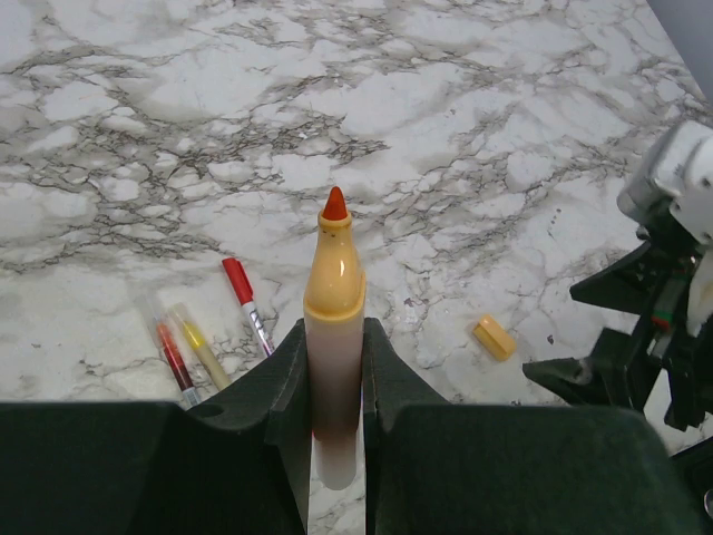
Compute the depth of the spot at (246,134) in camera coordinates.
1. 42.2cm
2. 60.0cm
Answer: 1.
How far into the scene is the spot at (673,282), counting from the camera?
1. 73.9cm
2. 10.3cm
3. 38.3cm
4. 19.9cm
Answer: 4.
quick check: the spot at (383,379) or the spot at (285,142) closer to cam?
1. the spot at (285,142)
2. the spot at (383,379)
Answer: 2.
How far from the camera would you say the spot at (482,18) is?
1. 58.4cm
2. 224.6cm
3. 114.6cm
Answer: 1.
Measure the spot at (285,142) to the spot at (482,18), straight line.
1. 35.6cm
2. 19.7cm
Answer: 1.
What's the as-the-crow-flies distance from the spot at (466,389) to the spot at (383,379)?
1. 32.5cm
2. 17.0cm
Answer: 1.
